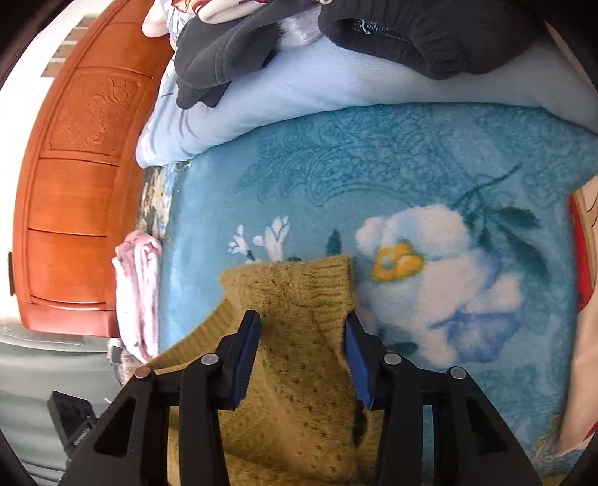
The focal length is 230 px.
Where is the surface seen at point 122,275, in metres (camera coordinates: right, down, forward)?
(-0.372, 0.041, 0.382)

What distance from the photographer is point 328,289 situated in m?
0.12

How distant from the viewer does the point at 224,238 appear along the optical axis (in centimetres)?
24.1

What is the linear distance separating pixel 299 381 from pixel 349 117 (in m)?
0.17

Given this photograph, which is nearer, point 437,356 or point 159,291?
point 437,356

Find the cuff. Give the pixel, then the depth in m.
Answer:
[295, 280], 0.123 m

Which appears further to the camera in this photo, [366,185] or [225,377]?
[366,185]

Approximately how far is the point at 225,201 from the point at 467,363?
0.26 m

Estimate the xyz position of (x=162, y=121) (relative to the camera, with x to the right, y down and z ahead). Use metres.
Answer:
(-0.248, -0.246, 0.310)

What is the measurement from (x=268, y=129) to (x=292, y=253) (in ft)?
0.42

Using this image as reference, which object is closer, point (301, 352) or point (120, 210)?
point (301, 352)

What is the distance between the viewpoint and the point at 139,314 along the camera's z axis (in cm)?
41.9

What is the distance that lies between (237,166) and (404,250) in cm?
19.5

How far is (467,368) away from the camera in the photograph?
81 millimetres

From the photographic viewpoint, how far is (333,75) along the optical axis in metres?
0.10

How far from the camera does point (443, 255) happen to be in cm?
9.7

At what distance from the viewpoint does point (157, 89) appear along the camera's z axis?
606 millimetres

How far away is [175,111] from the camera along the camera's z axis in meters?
0.27
